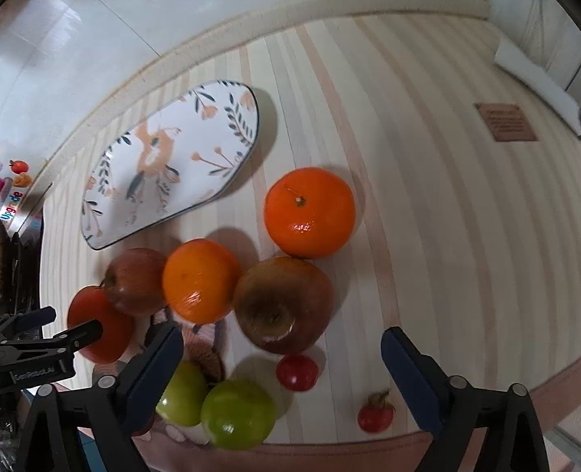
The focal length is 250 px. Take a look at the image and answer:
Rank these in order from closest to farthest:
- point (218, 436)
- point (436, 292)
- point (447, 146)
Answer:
point (218, 436), point (436, 292), point (447, 146)

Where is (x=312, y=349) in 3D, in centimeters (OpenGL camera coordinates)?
(1.7, -8.4, -17.3)

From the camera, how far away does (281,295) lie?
132 mm

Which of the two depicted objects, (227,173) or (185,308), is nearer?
(185,308)

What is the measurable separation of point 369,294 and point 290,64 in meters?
0.261

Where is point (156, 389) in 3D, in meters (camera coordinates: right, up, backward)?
(-0.050, -0.057, -0.071)

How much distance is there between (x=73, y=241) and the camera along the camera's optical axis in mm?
299

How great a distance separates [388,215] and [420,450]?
196 millimetres

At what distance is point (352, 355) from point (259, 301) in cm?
8.6

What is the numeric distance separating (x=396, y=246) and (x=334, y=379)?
0.109 metres

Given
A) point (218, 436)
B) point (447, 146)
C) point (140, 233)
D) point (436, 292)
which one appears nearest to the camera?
point (218, 436)

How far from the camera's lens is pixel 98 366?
231 millimetres

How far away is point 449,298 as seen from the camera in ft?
0.506

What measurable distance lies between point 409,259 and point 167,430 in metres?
0.290

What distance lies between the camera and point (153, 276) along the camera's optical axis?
0.598ft

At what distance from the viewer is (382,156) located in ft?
0.631

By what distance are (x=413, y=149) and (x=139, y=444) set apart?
0.447m

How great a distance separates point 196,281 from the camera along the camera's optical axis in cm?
15.9

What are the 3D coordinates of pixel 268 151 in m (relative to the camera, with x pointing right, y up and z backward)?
(-0.019, 0.077, -0.222)

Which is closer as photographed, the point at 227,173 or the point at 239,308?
the point at 239,308

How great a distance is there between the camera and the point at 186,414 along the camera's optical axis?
0.146 m

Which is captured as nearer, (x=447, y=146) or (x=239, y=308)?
(x=239, y=308)

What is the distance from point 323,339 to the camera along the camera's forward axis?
173 millimetres
